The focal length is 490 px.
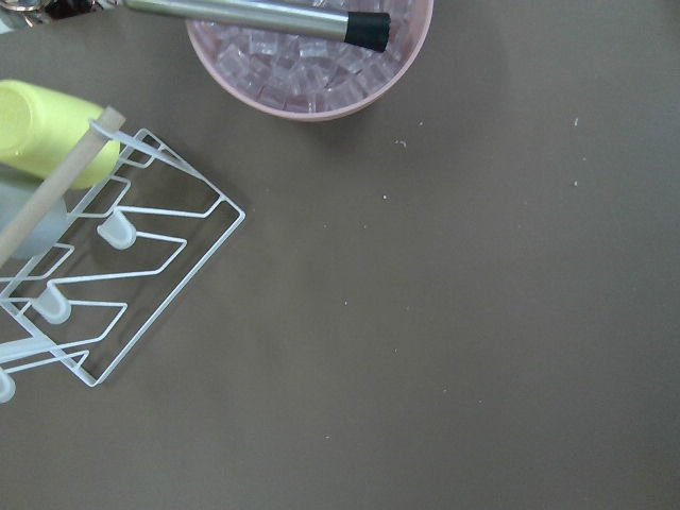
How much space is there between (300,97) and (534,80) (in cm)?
22.8

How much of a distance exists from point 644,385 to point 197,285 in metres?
0.44

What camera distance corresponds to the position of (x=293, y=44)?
43.0 centimetres

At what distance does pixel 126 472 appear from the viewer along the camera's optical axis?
49.1cm

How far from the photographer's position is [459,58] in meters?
0.48

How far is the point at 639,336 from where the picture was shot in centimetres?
46.6

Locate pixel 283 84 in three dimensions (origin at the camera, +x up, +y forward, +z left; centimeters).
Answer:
(15.1, 43.0, 5.0)

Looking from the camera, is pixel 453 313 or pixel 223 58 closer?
pixel 223 58

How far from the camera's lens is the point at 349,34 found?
400mm

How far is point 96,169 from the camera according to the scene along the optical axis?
39.2cm

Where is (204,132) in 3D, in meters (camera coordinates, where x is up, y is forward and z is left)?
(0.124, 0.489, 0.134)

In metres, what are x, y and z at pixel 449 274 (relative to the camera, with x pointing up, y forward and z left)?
(-0.017, 0.476, -0.106)

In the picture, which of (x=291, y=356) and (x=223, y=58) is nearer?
(x=223, y=58)

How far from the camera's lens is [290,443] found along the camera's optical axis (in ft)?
1.58

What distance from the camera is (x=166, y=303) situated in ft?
1.59

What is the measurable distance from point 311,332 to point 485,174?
0.23m

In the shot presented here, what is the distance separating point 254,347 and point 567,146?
0.36 meters

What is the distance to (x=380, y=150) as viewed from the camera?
48.0cm

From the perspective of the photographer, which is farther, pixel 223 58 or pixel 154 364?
pixel 154 364

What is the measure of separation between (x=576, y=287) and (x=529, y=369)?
90 millimetres

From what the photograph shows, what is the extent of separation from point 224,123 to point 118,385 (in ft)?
0.92
